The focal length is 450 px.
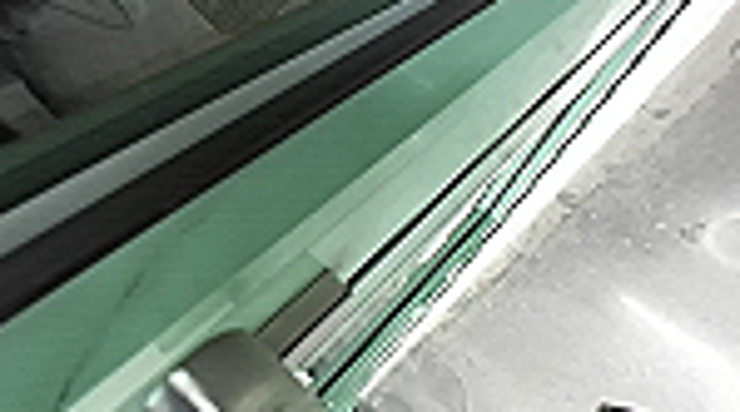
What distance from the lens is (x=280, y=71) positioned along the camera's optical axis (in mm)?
150

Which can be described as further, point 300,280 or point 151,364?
point 300,280

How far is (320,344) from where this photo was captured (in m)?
0.228

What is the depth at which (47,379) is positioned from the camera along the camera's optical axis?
4.26 inches

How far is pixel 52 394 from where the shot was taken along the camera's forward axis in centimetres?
11.0

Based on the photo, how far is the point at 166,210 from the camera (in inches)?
4.92

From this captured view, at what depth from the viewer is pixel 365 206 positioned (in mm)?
179

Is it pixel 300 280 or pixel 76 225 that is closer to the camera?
pixel 76 225

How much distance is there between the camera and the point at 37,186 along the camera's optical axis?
11.8cm

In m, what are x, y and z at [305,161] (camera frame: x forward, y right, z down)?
(0.146, -0.021, -0.014)

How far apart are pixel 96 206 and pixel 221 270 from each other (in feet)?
0.118

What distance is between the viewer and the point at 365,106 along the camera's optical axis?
15.1 cm

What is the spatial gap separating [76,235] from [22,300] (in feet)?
0.061

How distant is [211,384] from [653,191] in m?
1.255

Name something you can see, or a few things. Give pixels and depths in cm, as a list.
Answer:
- rounded metal handle (225, 394): 12.5 cm

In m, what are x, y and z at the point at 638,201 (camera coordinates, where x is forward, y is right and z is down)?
(1.148, 0.701, -0.013)

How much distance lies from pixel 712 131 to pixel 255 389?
1.203m
